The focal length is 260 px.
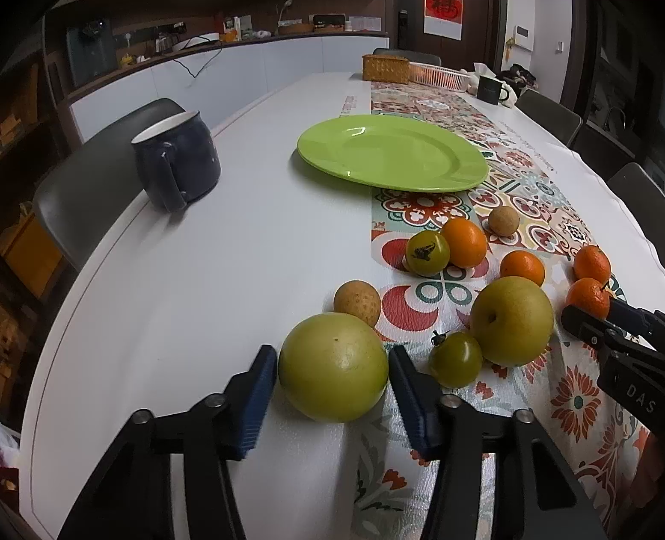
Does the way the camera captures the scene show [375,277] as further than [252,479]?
Yes

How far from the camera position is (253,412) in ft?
0.251

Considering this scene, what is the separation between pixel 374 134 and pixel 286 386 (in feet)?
1.086

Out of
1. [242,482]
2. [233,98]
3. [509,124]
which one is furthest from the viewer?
[233,98]

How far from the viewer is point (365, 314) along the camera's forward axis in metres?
0.130

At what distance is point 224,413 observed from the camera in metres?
0.069

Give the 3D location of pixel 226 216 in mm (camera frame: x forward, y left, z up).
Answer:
(222, 96, 49)

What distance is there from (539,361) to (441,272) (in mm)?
94

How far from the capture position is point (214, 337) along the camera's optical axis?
5.69 inches

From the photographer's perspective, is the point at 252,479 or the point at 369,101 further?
the point at 369,101

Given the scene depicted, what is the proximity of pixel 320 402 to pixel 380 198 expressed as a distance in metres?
0.187

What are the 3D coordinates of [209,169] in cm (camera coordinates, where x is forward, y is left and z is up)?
(23.8, 12.7, 10.5)

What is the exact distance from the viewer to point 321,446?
0.105m

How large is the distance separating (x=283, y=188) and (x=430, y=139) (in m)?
0.213

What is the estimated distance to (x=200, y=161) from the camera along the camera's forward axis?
223 millimetres

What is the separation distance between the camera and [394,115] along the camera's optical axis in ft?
1.364

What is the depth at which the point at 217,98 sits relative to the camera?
105.2cm

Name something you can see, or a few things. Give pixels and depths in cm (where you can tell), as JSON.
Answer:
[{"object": "stem", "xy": [604, 287]}, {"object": "empty green plate", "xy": [393, 154], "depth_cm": 28.1}, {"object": "large yellow pear", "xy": [511, 321], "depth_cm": 10.1}, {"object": "pink basket", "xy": [438, 75], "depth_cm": 68.6}, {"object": "woven box", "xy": [384, 69], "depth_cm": 68.2}, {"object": "large yellow-green fruit", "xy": [333, 368], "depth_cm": 9.0}]
